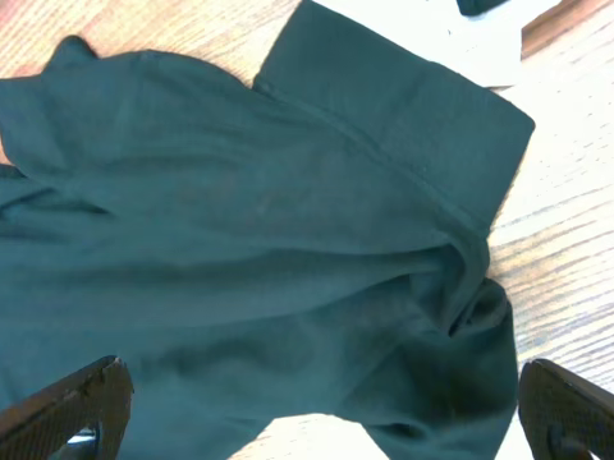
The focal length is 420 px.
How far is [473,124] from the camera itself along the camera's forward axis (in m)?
0.248

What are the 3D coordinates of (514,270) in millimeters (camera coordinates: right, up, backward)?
(130, -25, -253)

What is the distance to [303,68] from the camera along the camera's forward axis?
0.872ft

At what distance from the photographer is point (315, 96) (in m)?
0.269

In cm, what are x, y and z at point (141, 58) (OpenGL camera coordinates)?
(-12.8, 13.4, -32.6)

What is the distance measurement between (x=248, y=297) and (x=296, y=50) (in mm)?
169

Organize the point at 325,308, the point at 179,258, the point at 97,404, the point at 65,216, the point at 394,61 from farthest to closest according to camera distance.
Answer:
the point at 65,216
the point at 179,258
the point at 325,308
the point at 394,61
the point at 97,404

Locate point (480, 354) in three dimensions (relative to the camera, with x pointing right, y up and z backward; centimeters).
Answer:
(10.8, -7.7, -25.2)

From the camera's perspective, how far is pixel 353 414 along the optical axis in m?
0.259

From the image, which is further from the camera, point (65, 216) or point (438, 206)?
point (65, 216)

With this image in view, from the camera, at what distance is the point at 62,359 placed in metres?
0.380

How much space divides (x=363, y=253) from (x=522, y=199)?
104 millimetres

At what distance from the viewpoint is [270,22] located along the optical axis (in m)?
0.303

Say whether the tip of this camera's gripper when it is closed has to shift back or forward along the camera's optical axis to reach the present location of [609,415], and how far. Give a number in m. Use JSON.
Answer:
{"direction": "back", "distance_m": 0.031}

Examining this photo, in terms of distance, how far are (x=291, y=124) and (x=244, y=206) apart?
0.217ft

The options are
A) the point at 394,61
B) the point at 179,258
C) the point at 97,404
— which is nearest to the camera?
the point at 97,404

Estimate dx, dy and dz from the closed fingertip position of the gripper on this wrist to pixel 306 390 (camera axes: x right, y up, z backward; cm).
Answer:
(-0.4, -7.3, -18.3)

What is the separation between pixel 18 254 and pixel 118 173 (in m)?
0.137

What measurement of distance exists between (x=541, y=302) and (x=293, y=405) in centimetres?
17.5

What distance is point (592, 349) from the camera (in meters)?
0.240

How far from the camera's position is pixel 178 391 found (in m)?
0.329

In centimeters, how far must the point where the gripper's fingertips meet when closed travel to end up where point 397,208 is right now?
18.2

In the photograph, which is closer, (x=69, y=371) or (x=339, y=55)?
(x=339, y=55)

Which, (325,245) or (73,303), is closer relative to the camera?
(325,245)

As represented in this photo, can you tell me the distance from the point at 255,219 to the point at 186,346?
0.383 feet

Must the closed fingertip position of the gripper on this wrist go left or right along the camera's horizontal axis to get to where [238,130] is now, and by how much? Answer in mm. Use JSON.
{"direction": "left", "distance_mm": 52}

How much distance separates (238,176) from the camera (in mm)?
298
